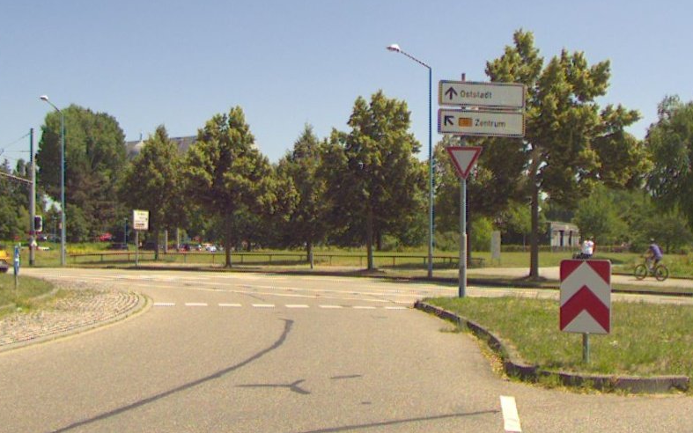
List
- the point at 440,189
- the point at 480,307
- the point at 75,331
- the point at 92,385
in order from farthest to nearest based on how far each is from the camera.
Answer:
the point at 440,189 > the point at 480,307 > the point at 75,331 > the point at 92,385

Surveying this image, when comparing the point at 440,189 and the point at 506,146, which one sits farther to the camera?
the point at 440,189

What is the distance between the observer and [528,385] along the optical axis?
8.93 meters

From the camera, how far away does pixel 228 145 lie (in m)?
51.1

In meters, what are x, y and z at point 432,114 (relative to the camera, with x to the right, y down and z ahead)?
(1.84, -2.15, 19.68)

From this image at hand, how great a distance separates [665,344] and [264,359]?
15.1 feet

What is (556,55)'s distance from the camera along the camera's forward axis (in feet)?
123

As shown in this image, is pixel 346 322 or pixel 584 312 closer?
pixel 584 312

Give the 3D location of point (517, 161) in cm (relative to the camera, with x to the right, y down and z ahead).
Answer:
(716, -226, 3845)

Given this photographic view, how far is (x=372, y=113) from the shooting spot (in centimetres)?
4507

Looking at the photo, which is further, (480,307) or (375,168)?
(375,168)

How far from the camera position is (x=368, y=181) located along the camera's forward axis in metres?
44.4

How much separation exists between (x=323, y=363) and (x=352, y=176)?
126ft

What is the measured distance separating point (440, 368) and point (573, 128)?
2704 centimetres

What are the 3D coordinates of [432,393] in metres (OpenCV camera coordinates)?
(0.78, 1.59, 8.20)

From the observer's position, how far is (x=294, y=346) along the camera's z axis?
451 inches

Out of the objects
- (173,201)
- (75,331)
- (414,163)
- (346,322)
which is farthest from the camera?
(173,201)

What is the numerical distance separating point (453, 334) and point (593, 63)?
2632 cm

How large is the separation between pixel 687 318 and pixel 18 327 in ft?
33.4

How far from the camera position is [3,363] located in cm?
912

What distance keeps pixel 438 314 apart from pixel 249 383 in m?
8.72

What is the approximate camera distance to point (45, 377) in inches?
328

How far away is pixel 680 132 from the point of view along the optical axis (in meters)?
62.6
